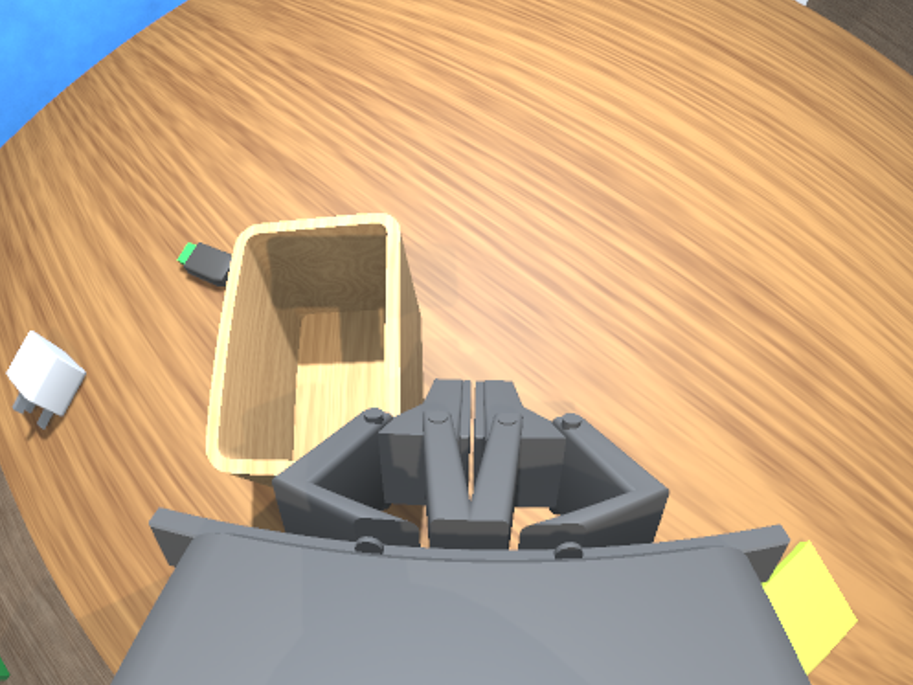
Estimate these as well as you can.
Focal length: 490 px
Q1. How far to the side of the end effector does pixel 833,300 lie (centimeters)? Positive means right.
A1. 25.0

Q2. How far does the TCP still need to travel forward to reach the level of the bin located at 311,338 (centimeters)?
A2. 13.0

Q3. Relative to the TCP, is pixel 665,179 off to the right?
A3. yes

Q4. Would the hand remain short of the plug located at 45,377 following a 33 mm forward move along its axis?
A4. yes

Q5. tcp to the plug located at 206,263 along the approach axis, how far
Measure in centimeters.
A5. 15.9

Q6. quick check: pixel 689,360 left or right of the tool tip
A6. right

